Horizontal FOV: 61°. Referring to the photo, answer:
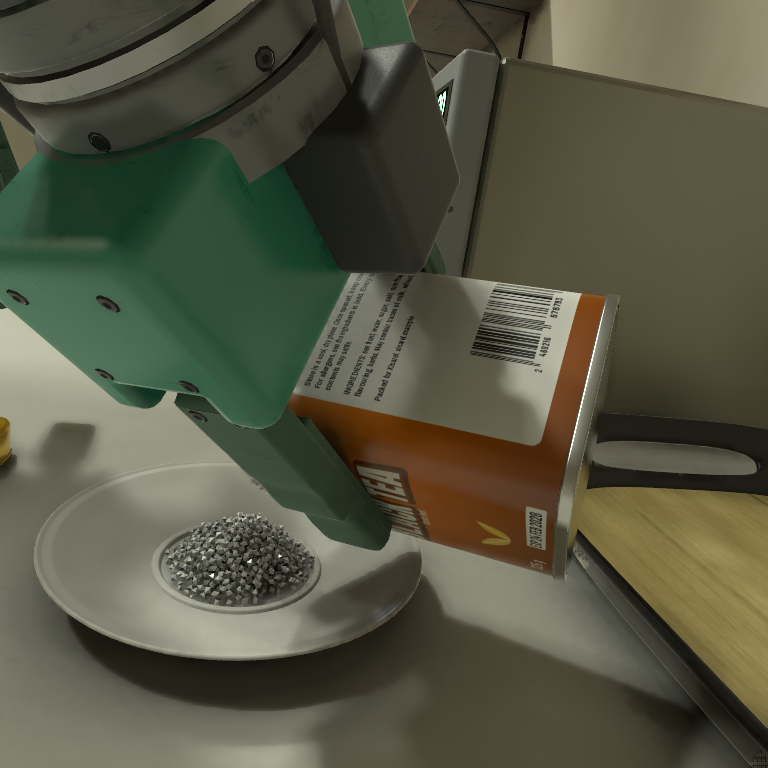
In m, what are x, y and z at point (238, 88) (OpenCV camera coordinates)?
(-0.025, -0.050, 0.109)

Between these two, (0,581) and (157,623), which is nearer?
(157,623)

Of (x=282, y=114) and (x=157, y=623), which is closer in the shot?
(x=282, y=114)

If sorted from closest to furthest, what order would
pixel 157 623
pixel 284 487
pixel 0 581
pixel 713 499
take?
1. pixel 284 487
2. pixel 157 623
3. pixel 0 581
4. pixel 713 499

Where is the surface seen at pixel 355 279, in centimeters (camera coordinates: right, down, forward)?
(-0.9, -3.4, 21.4)

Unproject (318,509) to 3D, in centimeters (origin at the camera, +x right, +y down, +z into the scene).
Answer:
(-1.9, 3.6, 18.6)

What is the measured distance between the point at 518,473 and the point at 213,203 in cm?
10.1

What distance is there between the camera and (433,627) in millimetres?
257

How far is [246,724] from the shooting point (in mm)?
198

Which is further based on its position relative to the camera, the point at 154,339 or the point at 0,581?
the point at 0,581

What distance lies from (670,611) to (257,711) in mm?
187

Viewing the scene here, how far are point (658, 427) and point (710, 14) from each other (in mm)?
591

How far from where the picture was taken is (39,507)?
30.0 cm

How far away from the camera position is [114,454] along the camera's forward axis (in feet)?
1.202

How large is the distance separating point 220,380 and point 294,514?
199 mm

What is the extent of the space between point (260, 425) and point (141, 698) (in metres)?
0.123

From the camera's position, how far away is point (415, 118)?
0.127 metres

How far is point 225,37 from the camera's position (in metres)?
0.105

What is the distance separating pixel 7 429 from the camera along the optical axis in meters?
0.339

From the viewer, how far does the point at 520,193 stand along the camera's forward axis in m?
0.470

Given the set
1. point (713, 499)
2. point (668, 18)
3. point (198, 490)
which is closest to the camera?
point (198, 490)

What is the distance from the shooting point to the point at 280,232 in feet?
0.417

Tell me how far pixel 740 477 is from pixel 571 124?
0.276 metres
